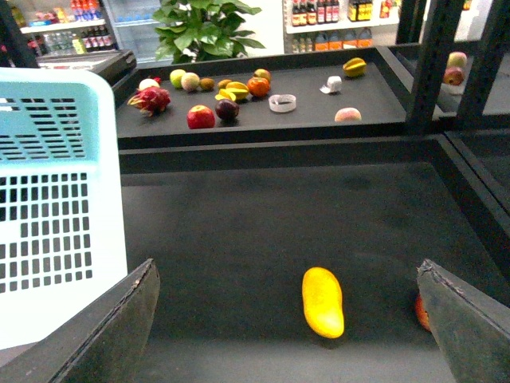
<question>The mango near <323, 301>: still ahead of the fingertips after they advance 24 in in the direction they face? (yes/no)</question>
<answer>No.</answer>
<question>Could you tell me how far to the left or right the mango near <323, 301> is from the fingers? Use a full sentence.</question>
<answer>Compared with the fingertips, the mango near <323, 301> sits off to the side by 9.7 cm to the right.</answer>
